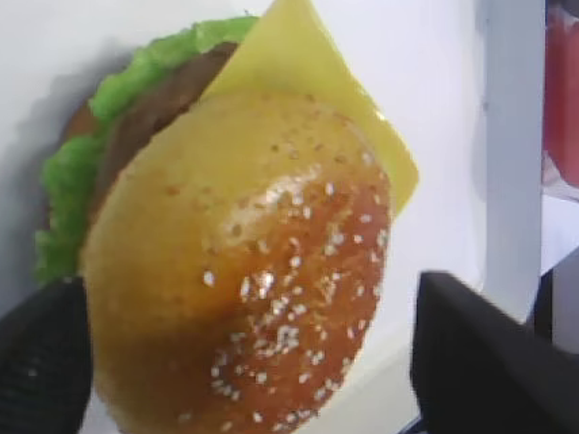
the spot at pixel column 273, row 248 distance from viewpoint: 14 cm
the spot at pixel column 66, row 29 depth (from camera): 17 cm
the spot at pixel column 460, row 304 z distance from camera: 10 cm
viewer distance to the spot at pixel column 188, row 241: 13 cm
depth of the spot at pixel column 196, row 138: 14 cm
